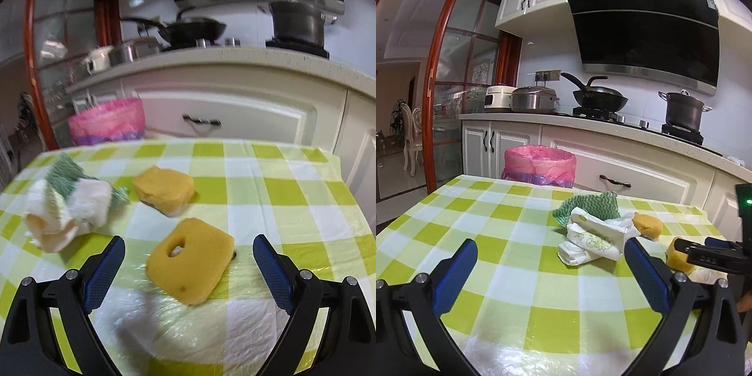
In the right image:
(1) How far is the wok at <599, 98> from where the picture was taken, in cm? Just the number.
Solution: 77.6
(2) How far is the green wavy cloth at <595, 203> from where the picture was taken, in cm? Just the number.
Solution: 29.9
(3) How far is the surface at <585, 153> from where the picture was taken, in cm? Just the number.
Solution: 70.3
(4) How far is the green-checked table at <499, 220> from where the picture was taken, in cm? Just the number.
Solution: 32.0
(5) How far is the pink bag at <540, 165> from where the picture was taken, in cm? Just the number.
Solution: 49.7
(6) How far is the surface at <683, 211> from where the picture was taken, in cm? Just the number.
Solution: 46.5
